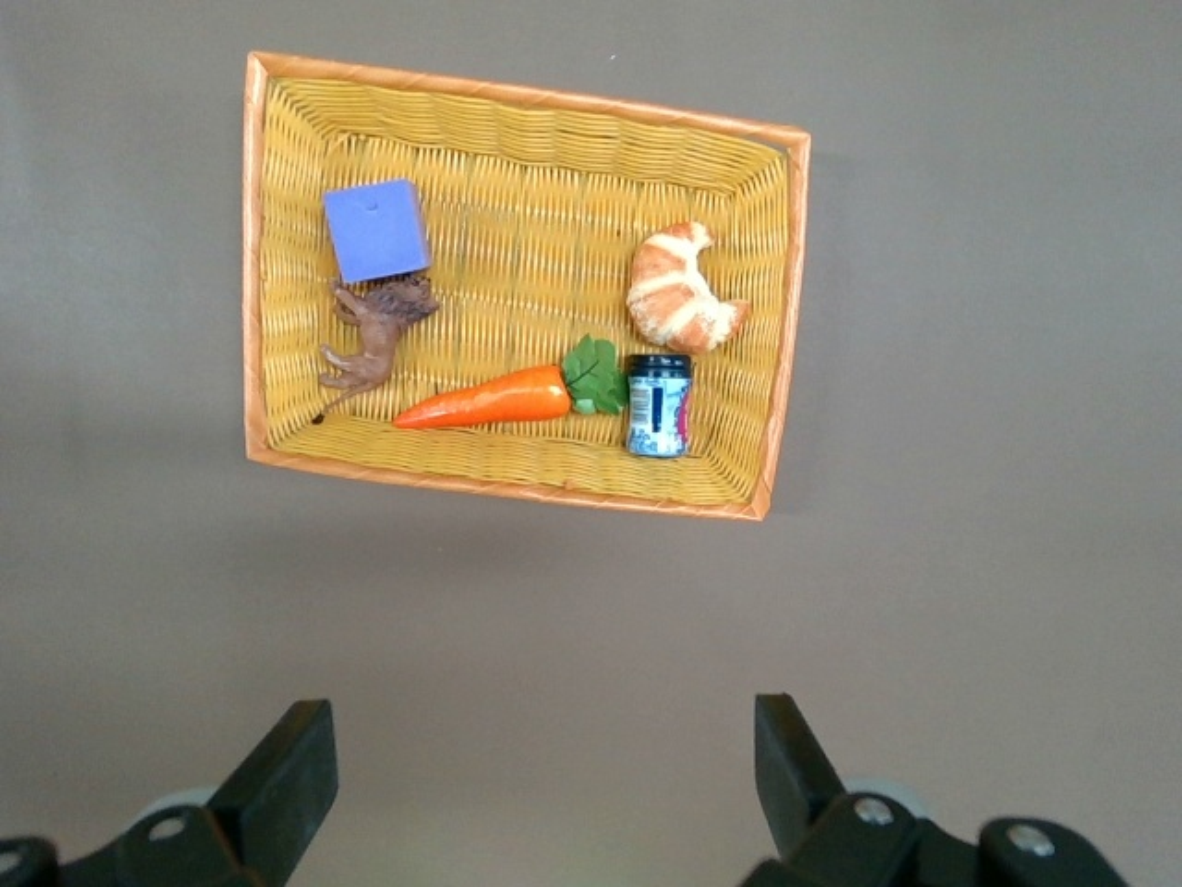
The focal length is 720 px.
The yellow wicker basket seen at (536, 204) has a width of 39.3 centimeters.
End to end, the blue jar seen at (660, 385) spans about 7.8 centimeters.
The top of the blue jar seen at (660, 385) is 4.8 centimeters above the tabletop.
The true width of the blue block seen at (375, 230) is 6.1 centimeters.
